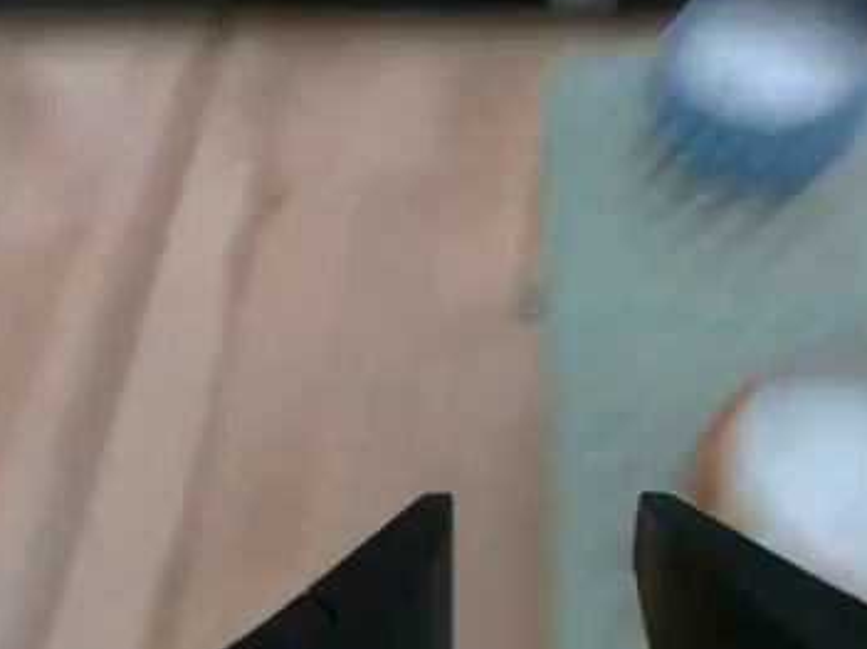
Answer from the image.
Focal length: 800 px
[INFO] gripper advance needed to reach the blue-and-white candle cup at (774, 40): 15.2 centimeters.
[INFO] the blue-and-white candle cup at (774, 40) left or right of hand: Right.
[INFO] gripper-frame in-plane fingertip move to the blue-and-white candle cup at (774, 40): 7.8 centimeters right, 6.9 centimeters up.
